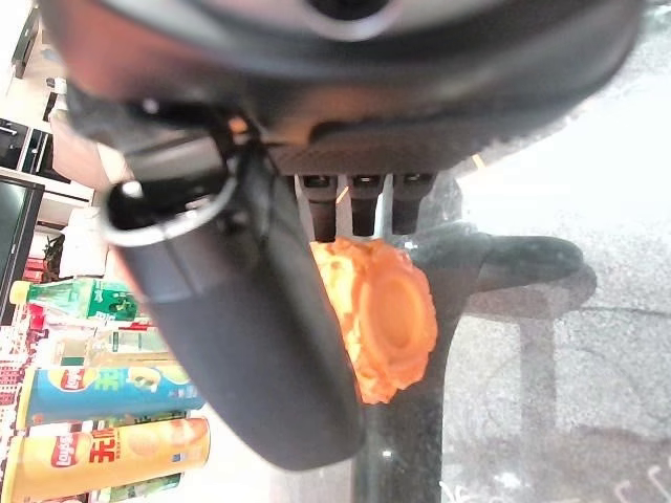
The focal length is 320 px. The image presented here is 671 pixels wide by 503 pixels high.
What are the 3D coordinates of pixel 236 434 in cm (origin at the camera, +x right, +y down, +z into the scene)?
(-2.4, 4.3, 8.0)

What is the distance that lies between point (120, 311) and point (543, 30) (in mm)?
538

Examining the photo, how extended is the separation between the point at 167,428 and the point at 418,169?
0.43m

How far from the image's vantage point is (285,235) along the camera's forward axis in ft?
0.21

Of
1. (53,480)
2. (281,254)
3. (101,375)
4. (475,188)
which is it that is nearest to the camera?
(281,254)

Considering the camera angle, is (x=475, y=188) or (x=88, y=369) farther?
(x=88, y=369)

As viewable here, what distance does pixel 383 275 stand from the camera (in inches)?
5.95

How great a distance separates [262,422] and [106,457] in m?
0.38

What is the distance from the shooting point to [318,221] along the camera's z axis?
0.15 metres

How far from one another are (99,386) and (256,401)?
0.39 m

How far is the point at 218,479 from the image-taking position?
0.40m

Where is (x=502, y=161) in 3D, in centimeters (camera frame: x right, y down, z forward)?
(10.7, -6.3, 19.8)

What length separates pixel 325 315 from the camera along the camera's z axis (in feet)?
0.26

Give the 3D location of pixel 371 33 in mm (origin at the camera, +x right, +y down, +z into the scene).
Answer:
(5, -29, 40)

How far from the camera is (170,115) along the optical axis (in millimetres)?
51

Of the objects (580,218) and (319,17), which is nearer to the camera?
(319,17)

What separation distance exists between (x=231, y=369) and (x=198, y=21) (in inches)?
2.31

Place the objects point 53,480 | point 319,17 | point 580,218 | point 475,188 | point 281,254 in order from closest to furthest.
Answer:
1. point 319,17
2. point 281,254
3. point 580,218
4. point 475,188
5. point 53,480

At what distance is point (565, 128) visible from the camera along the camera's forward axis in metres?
0.17

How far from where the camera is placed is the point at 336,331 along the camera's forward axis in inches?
3.39

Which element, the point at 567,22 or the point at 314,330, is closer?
the point at 567,22

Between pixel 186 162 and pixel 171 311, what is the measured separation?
2.6 cm

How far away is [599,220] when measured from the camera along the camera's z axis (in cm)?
15.3
